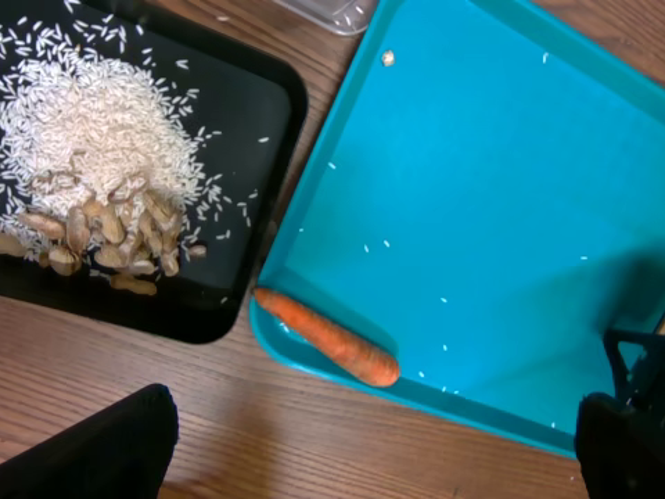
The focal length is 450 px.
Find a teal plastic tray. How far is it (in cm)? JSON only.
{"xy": [520, 185], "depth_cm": 34.2}
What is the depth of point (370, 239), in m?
0.331
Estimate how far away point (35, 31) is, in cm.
26.4
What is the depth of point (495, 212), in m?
0.344
